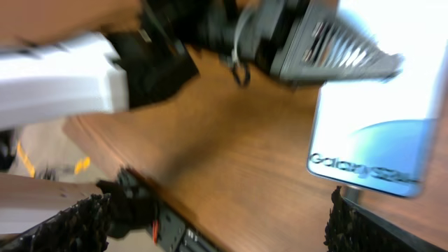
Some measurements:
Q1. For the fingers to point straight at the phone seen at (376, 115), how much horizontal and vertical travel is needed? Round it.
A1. Right: 0.12 m / up: 0.01 m.

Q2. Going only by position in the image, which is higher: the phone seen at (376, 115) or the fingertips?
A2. The phone seen at (376, 115).

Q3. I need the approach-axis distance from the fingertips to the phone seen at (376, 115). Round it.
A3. 0.09 m.

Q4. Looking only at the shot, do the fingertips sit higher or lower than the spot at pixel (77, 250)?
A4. Higher.

